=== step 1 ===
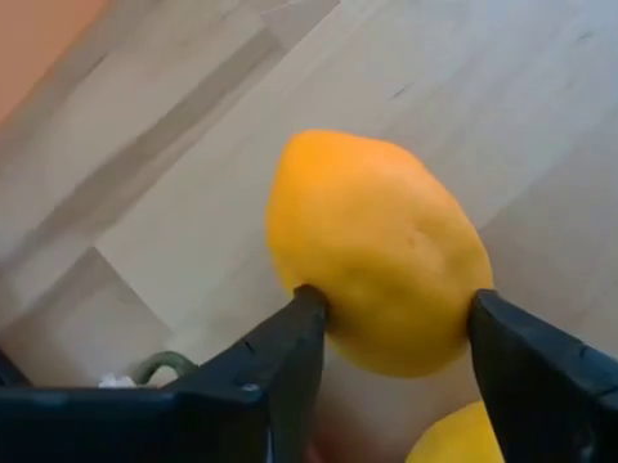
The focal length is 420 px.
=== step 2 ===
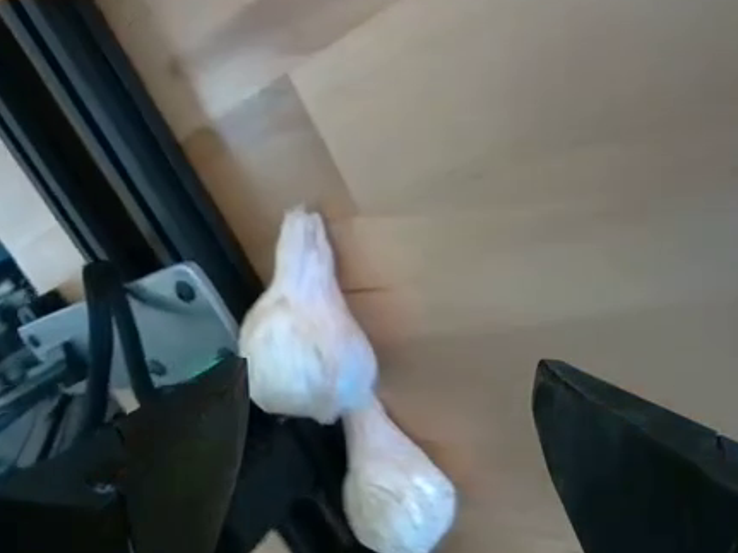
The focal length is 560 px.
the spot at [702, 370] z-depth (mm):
150
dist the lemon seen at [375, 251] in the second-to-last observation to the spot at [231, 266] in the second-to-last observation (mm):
75
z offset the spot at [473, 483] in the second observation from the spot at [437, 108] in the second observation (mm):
71
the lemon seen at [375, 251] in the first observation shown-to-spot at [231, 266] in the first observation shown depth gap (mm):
59
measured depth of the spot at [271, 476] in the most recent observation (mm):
197
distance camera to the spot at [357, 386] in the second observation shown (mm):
189
